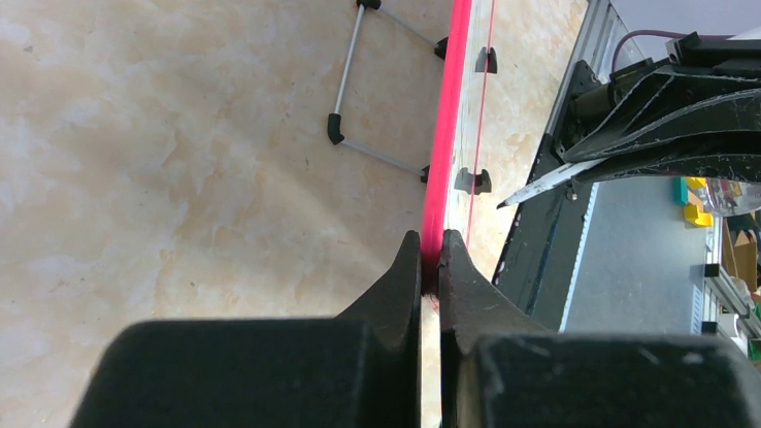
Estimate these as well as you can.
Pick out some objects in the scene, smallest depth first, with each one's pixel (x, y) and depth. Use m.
yellow plastic block: [692, 212], 0.848 m
cardboard box: [739, 257], 1.031 m

